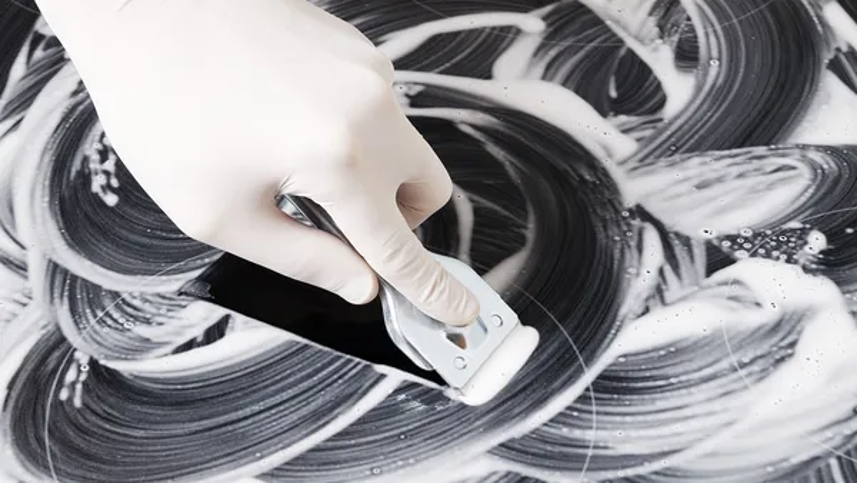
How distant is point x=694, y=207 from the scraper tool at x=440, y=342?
approx. 4.8 inches

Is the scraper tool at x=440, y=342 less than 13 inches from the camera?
nope

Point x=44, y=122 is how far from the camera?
approx. 26.2 inches

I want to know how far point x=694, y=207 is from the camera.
approx. 23.9 inches

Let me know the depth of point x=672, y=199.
approx. 24.0 inches

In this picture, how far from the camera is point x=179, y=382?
approx. 23.2 inches

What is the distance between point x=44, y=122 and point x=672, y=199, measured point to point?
approx. 11.1 inches

